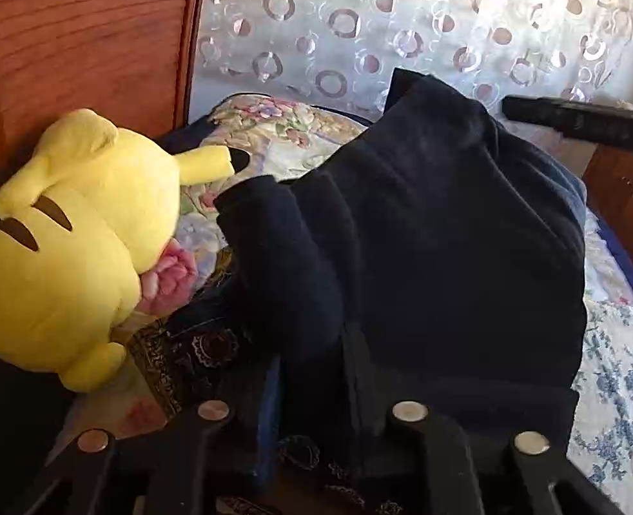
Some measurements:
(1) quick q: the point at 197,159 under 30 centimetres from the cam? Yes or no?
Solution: no
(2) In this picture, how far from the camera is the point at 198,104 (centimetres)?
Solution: 197.2 centimetres
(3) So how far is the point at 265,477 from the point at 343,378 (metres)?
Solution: 0.039 metres
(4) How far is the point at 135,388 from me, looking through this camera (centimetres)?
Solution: 41.4 centimetres
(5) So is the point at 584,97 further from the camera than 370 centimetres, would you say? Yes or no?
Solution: no
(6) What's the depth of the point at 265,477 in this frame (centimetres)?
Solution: 6.7 centimetres
